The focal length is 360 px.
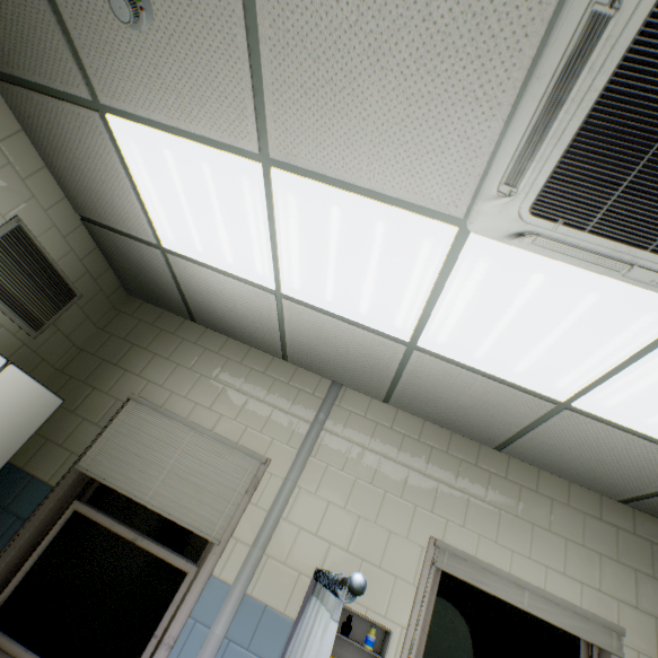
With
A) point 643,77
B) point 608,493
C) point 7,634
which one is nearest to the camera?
point 643,77

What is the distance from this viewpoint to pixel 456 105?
1.26 meters

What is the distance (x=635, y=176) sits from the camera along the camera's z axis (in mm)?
1136

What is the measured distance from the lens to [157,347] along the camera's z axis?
3.45 metres

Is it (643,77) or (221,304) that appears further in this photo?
(221,304)

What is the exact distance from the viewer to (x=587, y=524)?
9.02ft

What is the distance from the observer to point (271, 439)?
3003 millimetres

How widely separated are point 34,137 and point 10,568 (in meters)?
2.89

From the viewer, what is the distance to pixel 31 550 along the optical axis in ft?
8.43

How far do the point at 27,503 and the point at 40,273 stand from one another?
1708 millimetres

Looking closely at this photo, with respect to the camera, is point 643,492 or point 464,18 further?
point 643,492

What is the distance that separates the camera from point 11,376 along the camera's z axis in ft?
7.45

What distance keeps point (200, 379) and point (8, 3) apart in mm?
2521

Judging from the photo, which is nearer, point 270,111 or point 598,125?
point 598,125

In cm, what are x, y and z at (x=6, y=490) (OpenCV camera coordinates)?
(-239, 120, 269)

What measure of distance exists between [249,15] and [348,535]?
2989 mm

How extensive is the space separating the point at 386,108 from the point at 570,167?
0.67m

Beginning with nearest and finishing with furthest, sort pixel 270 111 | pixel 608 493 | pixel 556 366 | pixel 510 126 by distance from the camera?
pixel 510 126, pixel 270 111, pixel 556 366, pixel 608 493

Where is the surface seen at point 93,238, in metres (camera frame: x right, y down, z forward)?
(-2.01, -0.76, 3.13)

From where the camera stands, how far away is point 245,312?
3.00 m

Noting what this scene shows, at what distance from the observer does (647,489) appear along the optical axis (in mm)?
2527

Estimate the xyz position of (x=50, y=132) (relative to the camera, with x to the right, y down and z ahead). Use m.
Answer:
(-1.73, -1.21, 2.30)

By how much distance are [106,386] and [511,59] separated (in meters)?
3.53
